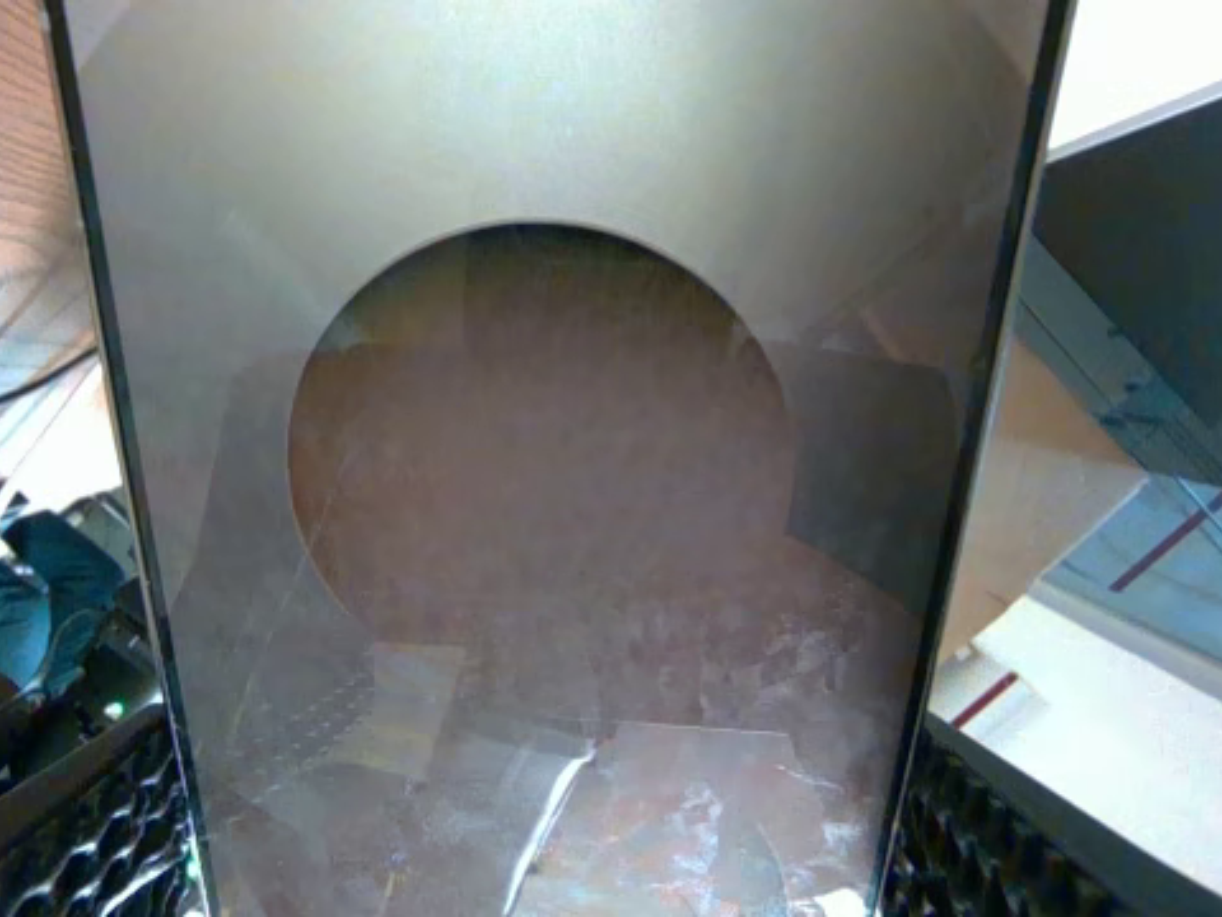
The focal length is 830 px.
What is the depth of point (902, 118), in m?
0.066
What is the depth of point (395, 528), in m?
0.080
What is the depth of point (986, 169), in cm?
6.7
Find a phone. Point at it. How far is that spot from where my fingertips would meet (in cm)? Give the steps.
Where the fingertips would meet: pixel (535, 752), depth ≈ 9.5 cm
Phone: pixel (551, 263), depth ≈ 7.1 cm
Ahead = object depth - fingertip depth = 7.1 - 9.5 = -2.4 cm
Right of the fingertips ≈ 0.2 cm
Down from the fingertips ≈ -5.0 cm
Distance = √(ahead² + right² + down²) = √((-2.4)² + 0.2² + (-5.0)²) = 5.5 cm
